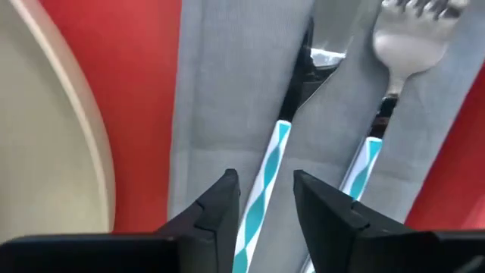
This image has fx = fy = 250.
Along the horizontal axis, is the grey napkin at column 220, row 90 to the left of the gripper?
Yes.
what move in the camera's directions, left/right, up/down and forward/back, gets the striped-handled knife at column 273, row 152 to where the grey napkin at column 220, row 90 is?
25 mm to the left, 28 mm up, 6 mm back.
